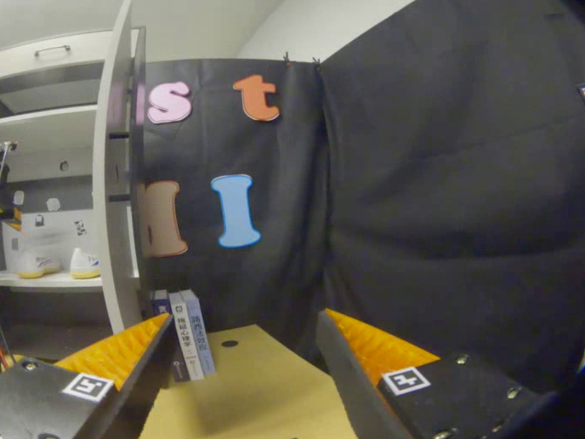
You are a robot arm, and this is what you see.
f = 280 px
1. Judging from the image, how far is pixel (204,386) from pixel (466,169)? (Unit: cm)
It's about 99cm.
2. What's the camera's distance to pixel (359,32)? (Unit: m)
Estimated at 1.06m.
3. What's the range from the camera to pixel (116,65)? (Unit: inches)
It's 12in away.
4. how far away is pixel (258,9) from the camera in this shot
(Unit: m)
I'd estimate 1.74m.
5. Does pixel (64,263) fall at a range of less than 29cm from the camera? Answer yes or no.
No.
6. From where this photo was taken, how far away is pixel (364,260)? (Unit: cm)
109cm.
